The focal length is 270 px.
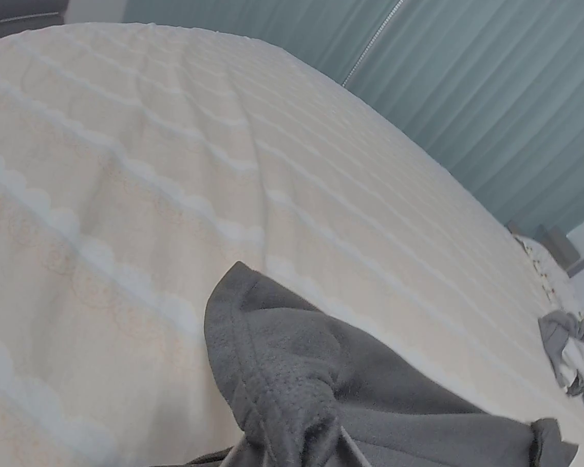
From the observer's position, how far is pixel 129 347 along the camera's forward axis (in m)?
0.108

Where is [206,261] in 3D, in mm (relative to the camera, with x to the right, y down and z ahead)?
(-54, 17, 165)

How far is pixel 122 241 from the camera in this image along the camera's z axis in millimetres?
143

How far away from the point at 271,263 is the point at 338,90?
0.978 meters

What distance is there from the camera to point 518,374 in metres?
0.283

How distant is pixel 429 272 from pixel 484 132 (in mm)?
1440

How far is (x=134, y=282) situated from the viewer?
0.132m

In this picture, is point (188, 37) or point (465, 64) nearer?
point (188, 37)

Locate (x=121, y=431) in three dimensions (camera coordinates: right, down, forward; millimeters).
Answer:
(-73, 81, 81)

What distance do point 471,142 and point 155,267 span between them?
1681 millimetres

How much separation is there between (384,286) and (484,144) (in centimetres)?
154.7

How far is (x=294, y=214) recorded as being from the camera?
241mm

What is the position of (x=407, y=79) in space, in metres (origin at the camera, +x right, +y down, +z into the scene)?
(0.601, -0.835, 1.276)

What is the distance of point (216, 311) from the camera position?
0.139m

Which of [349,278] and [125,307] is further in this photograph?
[349,278]

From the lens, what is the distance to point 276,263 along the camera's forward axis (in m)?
0.190

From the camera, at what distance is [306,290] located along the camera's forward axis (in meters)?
0.189

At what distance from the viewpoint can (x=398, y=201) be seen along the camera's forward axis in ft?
1.385

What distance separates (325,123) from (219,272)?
43.8 cm

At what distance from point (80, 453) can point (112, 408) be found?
24 mm

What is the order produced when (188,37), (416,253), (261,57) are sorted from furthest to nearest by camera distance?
(261,57) > (188,37) > (416,253)

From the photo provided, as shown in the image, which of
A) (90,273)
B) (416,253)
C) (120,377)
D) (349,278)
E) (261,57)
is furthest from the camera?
(261,57)

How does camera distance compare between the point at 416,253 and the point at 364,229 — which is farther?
the point at 416,253
